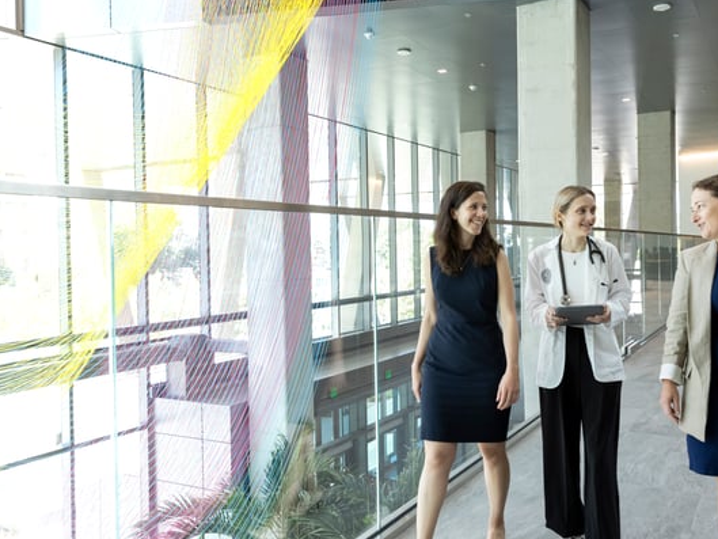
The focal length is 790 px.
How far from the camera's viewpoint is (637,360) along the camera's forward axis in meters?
9.16

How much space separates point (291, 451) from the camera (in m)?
4.26

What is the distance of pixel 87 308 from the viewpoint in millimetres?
2650

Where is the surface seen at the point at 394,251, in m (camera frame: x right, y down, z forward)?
(0.22, -0.11, 4.86)

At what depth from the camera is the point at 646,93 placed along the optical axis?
1580 cm

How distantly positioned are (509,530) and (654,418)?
2813 millimetres

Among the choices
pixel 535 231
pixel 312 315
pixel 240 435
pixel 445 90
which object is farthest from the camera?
pixel 445 90

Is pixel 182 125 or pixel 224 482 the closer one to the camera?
pixel 224 482

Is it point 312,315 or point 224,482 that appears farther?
point 312,315

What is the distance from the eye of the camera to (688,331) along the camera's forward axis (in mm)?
2824

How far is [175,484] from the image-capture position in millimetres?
3125

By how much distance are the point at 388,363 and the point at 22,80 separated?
27.9 feet

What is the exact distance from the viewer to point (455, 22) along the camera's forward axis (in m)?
10.7

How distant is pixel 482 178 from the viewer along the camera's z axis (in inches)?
848

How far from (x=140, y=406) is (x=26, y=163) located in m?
9.08

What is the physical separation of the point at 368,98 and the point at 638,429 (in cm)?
1209

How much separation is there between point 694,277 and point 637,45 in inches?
405

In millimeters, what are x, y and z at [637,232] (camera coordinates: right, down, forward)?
(3764, -497, 10703)

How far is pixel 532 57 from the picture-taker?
9.59 meters

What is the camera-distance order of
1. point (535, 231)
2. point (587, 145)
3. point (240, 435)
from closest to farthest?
point (240, 435), point (535, 231), point (587, 145)

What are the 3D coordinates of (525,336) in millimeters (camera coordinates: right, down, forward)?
(1831, 727, 8714)

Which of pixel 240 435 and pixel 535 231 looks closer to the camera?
pixel 240 435

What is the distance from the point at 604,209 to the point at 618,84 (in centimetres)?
1465
